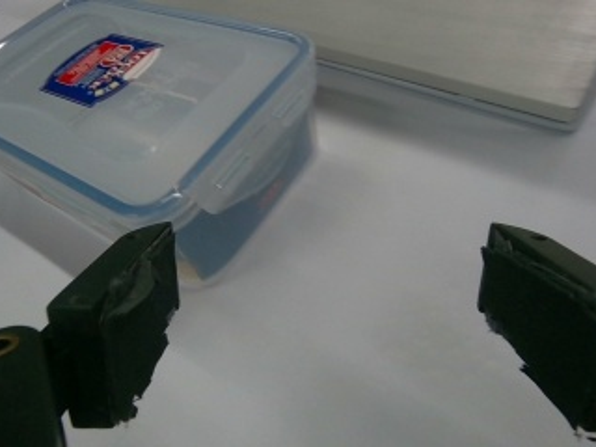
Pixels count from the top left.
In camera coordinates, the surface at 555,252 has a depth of 8 centimeters.
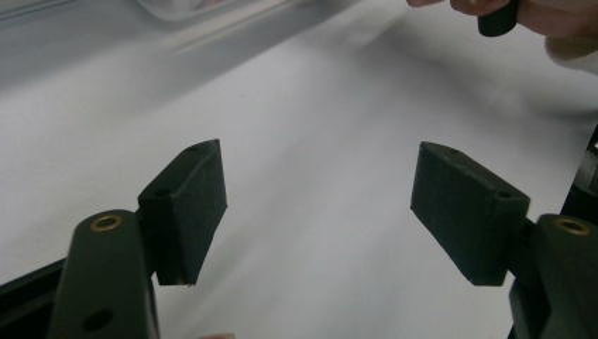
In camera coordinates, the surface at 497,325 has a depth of 16 centimeters.
